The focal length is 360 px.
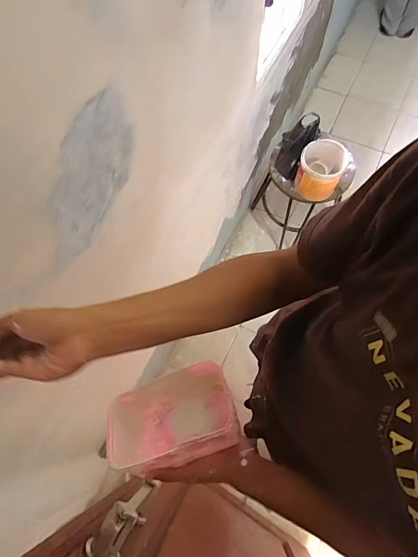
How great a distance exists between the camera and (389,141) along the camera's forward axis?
2108 mm

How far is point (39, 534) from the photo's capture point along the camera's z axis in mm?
685

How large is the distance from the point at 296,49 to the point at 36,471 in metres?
1.61

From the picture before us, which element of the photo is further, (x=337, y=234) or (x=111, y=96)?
(x=111, y=96)

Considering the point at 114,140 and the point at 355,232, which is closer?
the point at 355,232

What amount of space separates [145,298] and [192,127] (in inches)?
32.24

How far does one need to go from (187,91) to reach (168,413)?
78.9 centimetres

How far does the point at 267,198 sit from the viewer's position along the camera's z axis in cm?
179.7

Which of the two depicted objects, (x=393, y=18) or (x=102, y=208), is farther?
(x=393, y=18)

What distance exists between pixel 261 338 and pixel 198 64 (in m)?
0.67

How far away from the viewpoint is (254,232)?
6.067 feet

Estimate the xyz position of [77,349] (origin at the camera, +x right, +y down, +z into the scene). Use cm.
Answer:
(-13.3, 7.1, 36.2)

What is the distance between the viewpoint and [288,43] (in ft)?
4.11

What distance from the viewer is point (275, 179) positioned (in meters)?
1.41

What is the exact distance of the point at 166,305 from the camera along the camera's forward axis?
41.2 centimetres

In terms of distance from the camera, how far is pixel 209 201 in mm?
1433

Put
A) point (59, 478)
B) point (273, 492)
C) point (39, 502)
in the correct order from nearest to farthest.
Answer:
point (273, 492)
point (39, 502)
point (59, 478)

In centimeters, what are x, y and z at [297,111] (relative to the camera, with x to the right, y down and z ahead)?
(51.9, -98.9, 210.6)

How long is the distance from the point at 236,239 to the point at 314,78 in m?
1.15

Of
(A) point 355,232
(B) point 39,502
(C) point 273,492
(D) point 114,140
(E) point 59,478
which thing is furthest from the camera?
(E) point 59,478

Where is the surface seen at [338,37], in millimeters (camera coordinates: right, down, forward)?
(773, -1447, 2129)

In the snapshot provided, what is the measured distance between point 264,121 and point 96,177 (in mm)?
1074

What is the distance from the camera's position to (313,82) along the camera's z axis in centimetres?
211.4
